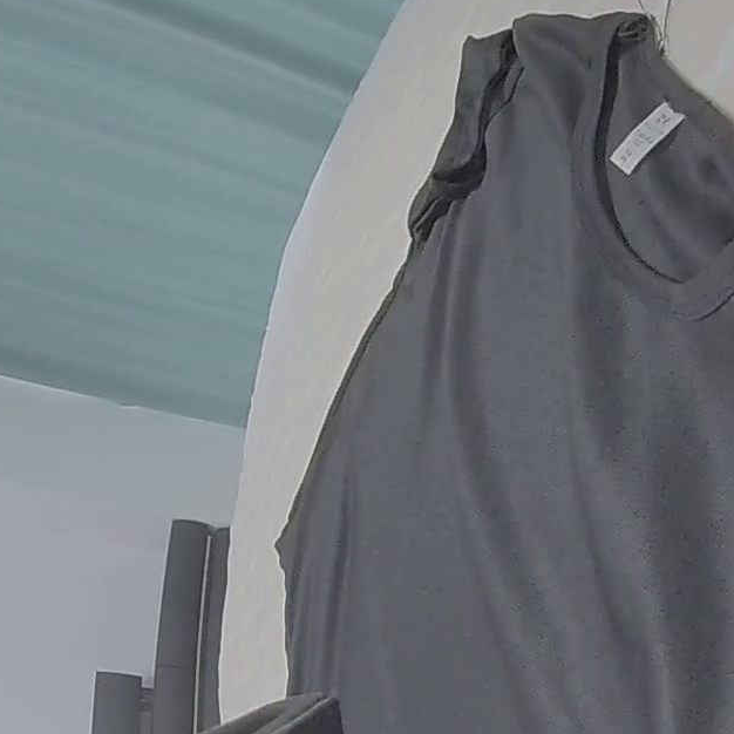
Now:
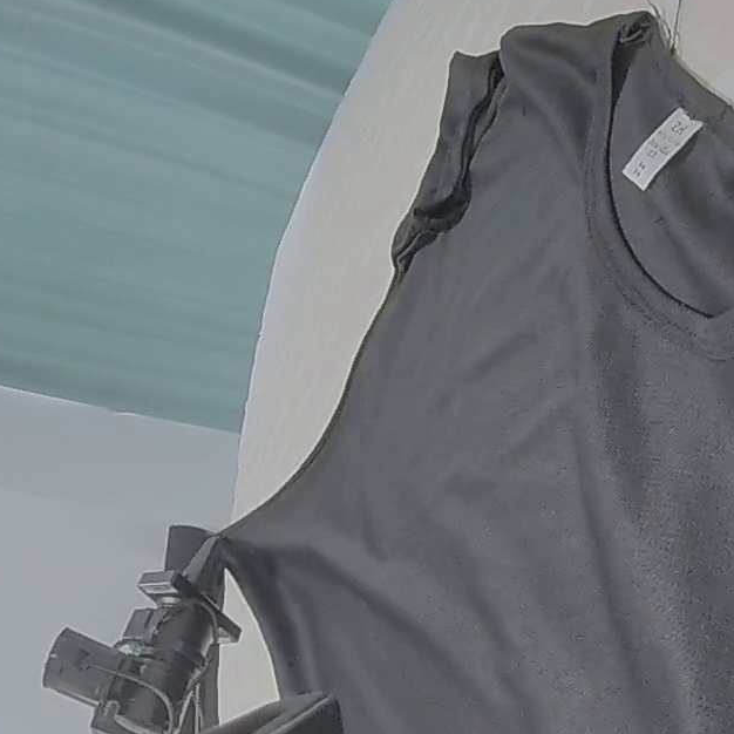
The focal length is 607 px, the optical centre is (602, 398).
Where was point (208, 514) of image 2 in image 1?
[210, 509]
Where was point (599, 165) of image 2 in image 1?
[588, 148]
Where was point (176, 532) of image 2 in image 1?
[179, 527]
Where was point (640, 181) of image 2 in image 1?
[626, 166]
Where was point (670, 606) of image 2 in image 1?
[645, 542]
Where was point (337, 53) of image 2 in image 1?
[344, 54]
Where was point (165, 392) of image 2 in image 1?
[171, 387]
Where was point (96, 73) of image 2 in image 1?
[108, 70]
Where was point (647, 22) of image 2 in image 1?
[644, 22]
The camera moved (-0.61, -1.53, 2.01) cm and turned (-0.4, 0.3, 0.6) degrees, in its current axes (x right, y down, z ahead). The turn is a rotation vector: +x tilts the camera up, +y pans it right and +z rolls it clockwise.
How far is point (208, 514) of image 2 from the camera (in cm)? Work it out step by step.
In image 1: (210, 509)
Lens distortion: too large to triangulate
Depth ≈ 221.3 cm
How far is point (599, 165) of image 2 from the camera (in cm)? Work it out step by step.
In image 1: (588, 148)
Lens distortion: too large to triangulate
Depth ≈ 23.4 cm
